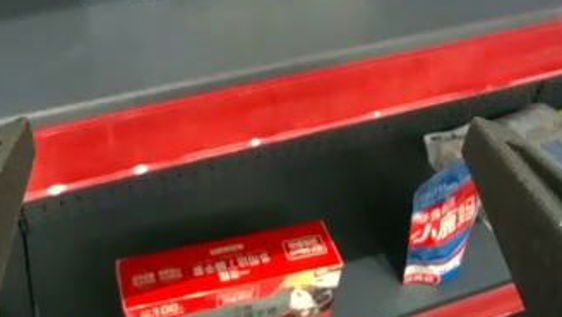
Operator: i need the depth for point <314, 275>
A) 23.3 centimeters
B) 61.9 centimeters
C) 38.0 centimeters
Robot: B
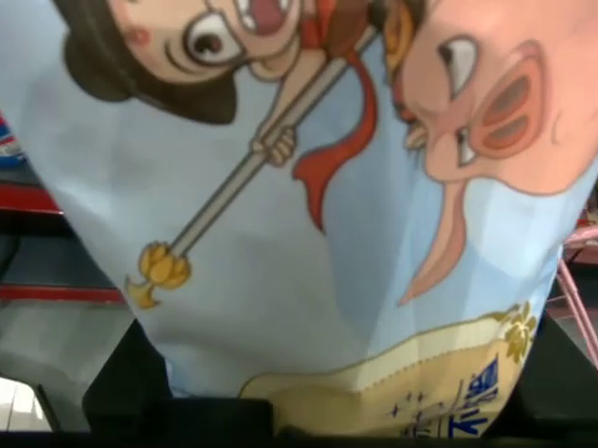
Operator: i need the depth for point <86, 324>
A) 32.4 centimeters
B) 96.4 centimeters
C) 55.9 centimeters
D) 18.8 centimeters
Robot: B
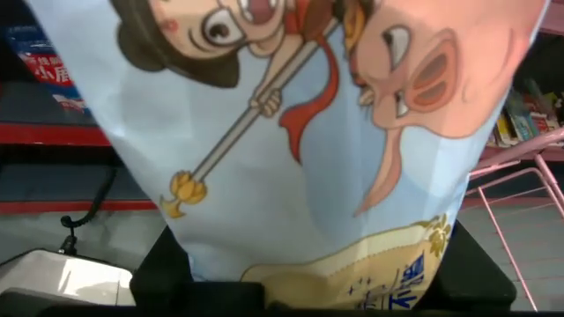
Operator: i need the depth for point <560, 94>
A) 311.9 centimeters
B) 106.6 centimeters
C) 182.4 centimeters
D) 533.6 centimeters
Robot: B
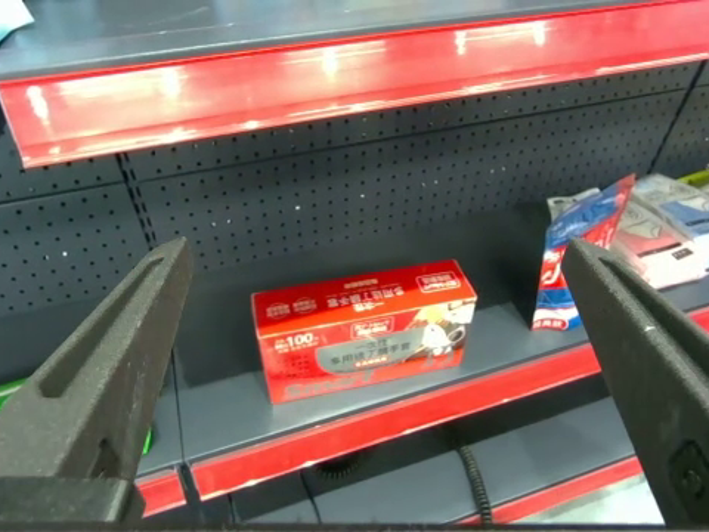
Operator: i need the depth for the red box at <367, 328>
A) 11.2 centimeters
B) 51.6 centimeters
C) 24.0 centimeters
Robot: B
